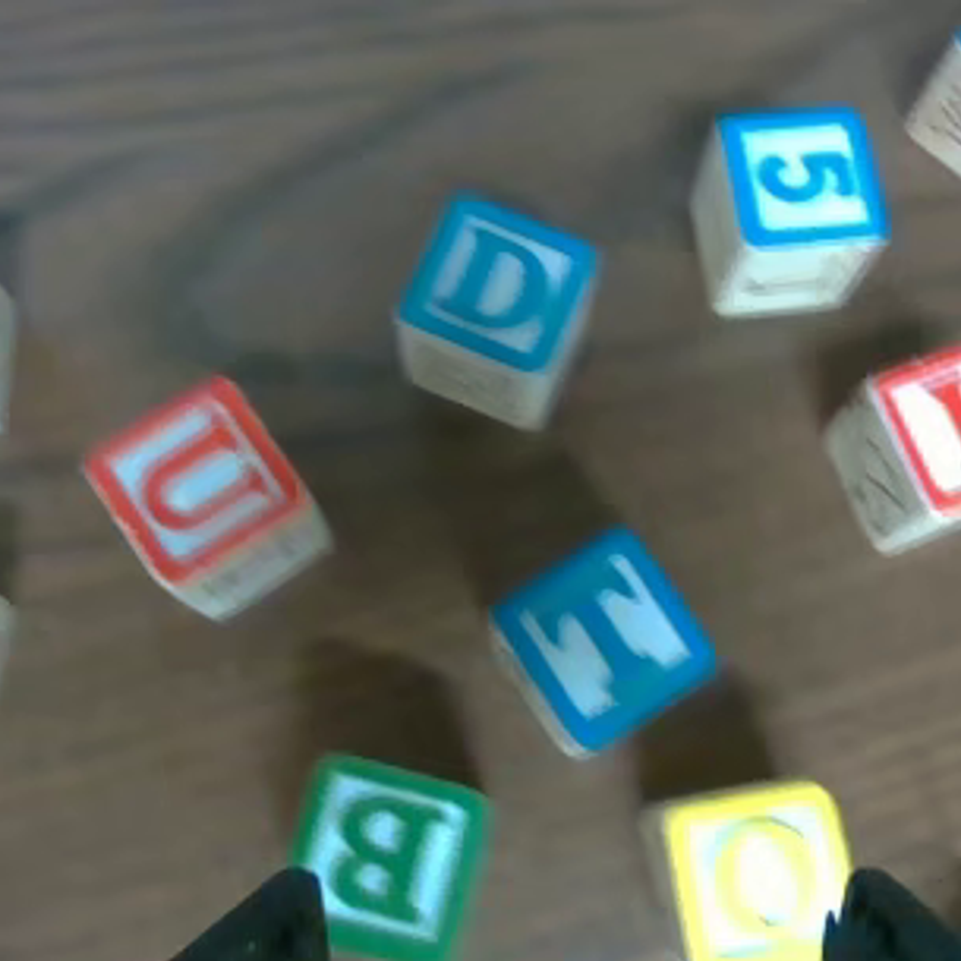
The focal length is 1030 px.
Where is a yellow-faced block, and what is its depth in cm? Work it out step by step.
Pixel: (748, 849)
Edges: (671, 903), (848, 859)
Size in pixels = √((848 − 671)² + (903 − 859)²) = 182 px
Physical size ≈ 3.1 cm
Depth = focal length × physical size ÷ size in pixels = 1030 × 3.1 ÷ 182 = 17.5 cm
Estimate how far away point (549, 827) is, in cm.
19.8
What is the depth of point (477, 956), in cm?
19.2
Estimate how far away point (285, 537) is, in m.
0.187
